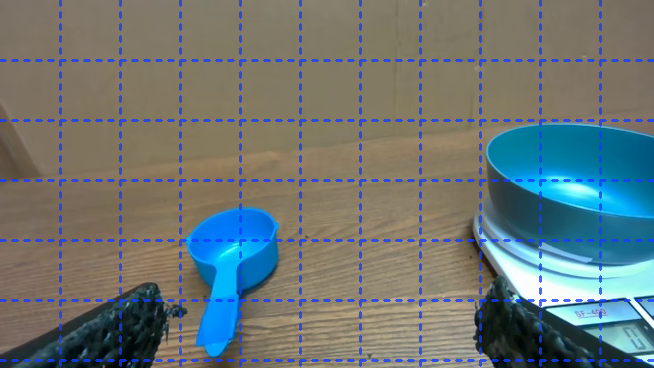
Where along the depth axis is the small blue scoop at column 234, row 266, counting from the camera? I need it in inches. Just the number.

11

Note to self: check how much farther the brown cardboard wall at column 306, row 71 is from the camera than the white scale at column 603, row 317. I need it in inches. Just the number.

12

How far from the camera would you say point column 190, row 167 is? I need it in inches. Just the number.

23

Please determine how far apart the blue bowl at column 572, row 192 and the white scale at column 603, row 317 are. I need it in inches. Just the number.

6

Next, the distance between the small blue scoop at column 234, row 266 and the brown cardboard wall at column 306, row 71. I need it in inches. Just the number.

15

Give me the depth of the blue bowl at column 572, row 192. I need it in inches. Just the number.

14

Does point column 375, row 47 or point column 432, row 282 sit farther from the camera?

point column 375, row 47

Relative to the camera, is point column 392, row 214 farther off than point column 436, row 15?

No

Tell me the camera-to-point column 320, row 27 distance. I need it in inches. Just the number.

21

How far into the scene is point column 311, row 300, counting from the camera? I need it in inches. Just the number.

12

